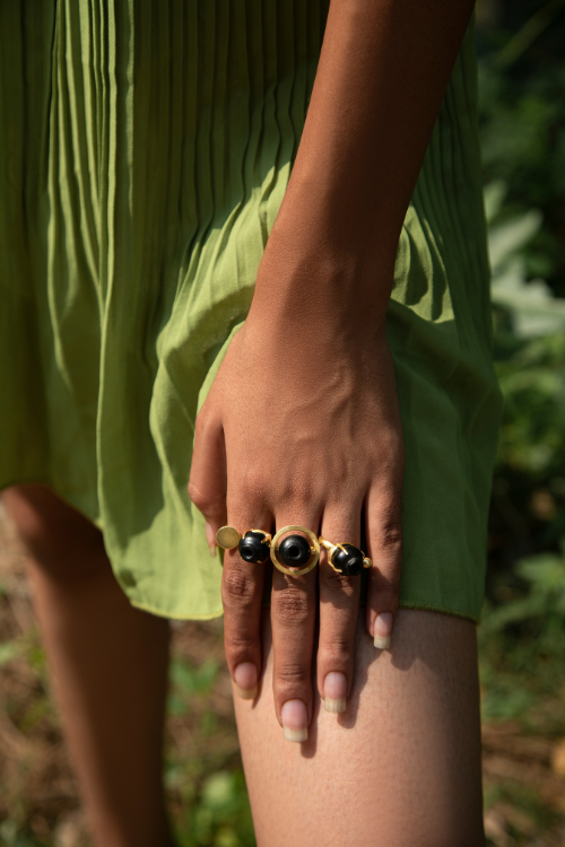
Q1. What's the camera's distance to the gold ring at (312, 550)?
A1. 0.432 m.

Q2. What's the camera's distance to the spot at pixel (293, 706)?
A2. 0.441 m.

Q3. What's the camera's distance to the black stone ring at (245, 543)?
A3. 0.439 m.

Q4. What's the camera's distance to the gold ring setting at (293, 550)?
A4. 0.430 m.

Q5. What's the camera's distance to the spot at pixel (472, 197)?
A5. 0.540 m.

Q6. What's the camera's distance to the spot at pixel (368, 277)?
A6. 0.431 m.

